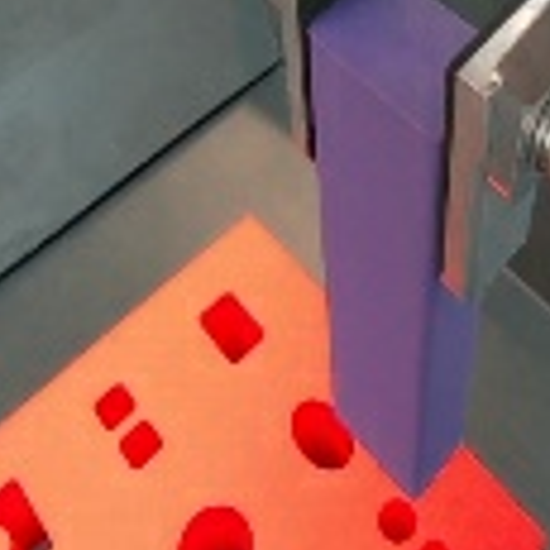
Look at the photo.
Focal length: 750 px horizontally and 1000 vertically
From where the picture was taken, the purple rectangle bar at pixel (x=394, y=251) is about 14.3 cm away.
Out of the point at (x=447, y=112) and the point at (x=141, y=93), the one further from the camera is the point at (x=141, y=93).
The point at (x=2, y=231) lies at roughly 51.7 cm from the camera.
